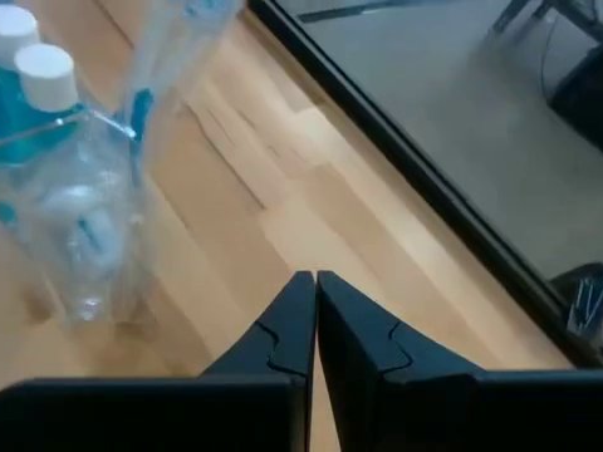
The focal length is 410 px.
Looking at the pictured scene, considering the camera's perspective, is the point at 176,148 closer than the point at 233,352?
No

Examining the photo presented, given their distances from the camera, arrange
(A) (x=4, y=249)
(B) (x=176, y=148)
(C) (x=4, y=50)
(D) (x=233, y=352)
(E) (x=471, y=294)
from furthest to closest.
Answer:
(E) (x=471, y=294) > (B) (x=176, y=148) > (A) (x=4, y=249) > (C) (x=4, y=50) > (D) (x=233, y=352)

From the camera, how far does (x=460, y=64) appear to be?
2.00 metres

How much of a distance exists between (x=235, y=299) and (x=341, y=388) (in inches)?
6.96

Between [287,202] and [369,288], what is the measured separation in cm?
8.6

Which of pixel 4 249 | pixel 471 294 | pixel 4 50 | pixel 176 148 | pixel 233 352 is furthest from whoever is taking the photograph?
pixel 471 294

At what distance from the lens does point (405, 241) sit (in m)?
0.33

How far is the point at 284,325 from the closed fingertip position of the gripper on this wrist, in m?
0.04

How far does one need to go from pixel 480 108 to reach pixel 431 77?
0.27 metres

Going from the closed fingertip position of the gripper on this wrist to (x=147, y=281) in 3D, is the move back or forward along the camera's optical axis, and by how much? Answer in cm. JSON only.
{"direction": "forward", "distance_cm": 12.9}

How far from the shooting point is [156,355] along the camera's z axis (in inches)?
8.73

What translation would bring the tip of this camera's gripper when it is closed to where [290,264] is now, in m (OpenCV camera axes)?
(-0.013, 0.009, 0.169)

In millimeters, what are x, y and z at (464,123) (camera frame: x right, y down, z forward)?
(694, -439, 1770)

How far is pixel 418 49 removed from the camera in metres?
1.93

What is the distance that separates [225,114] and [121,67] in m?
0.09

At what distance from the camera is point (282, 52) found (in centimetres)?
38.6

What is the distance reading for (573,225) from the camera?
168.0cm

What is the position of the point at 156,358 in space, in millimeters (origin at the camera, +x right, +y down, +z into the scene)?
(-80, 73, 221)

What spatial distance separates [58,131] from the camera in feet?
0.60

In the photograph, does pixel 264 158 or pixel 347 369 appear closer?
pixel 347 369

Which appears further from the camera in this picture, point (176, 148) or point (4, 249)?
point (176, 148)

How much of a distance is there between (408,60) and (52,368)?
195.0 cm

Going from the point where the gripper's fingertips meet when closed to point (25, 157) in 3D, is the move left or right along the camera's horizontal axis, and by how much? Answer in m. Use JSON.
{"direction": "left", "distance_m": 0.129}

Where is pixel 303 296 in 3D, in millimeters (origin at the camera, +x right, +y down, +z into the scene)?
(0, 15, 87)

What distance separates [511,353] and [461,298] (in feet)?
0.17

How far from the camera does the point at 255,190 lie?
0.976 ft

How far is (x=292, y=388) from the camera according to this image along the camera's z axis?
0.114 feet
